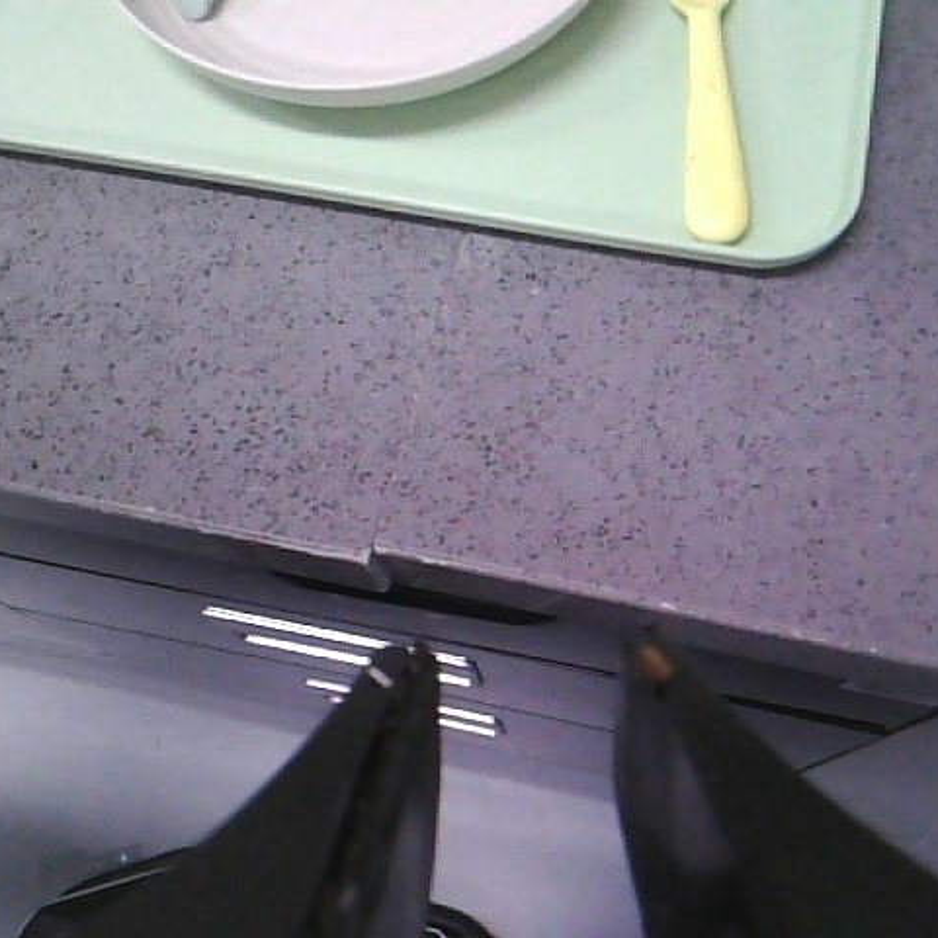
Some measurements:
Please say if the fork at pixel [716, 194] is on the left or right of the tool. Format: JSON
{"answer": "right"}
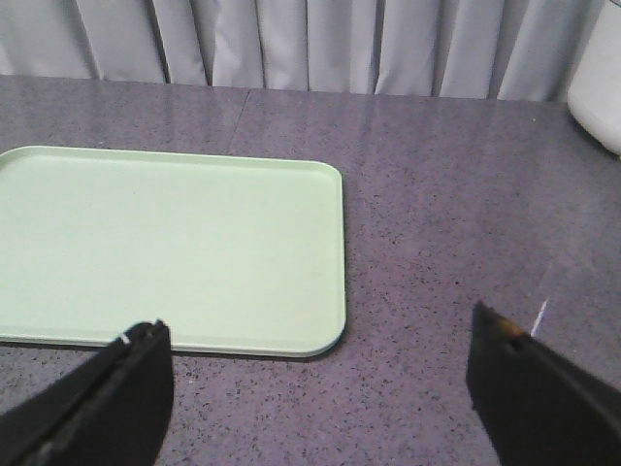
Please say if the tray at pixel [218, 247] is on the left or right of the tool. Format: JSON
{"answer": "left"}
